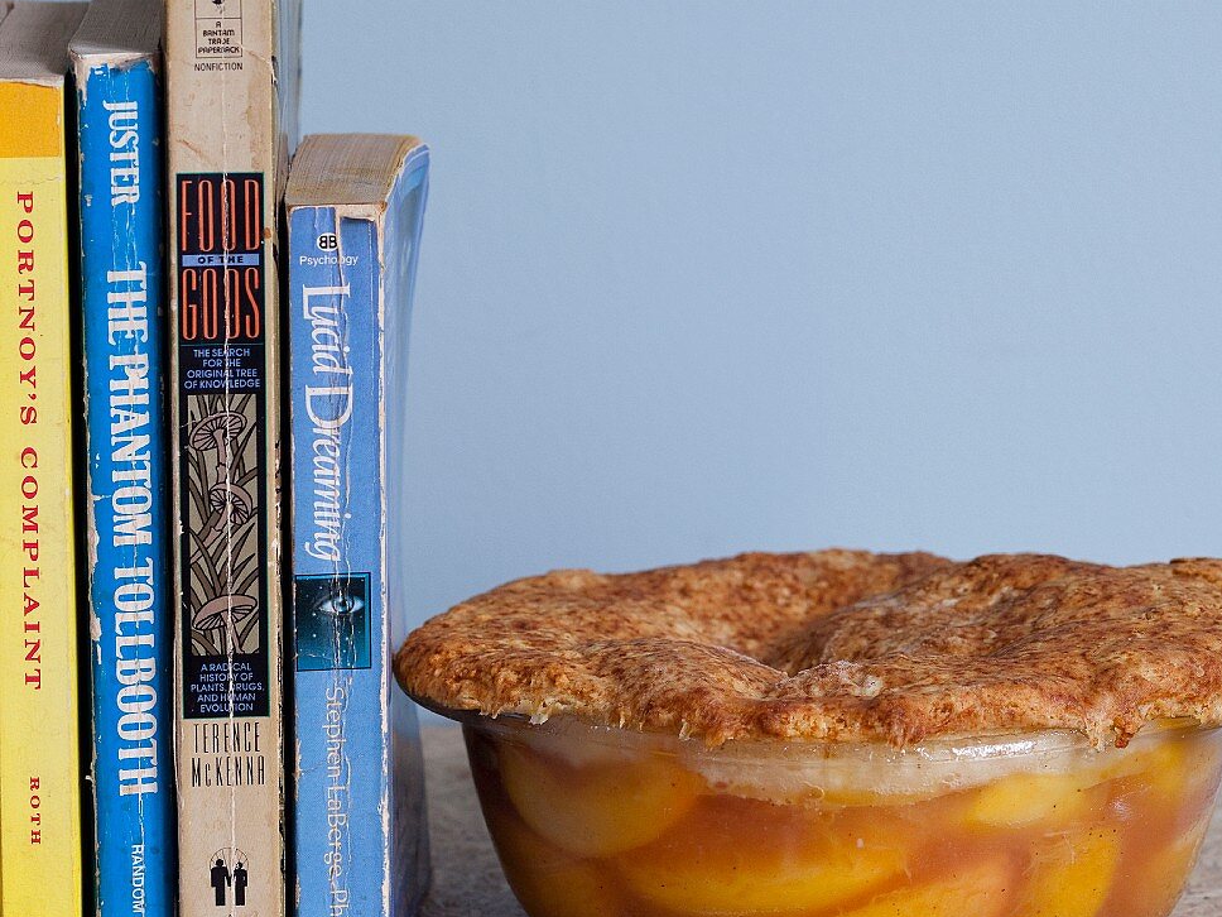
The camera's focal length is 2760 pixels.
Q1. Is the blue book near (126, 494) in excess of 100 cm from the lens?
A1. No

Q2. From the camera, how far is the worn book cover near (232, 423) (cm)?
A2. 59.3 cm from the camera.

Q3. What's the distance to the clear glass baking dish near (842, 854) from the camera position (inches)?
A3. It's 23.2 in away.

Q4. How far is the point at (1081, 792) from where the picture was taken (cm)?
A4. Around 59.4 cm.

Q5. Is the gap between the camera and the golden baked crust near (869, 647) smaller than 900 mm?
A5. Yes

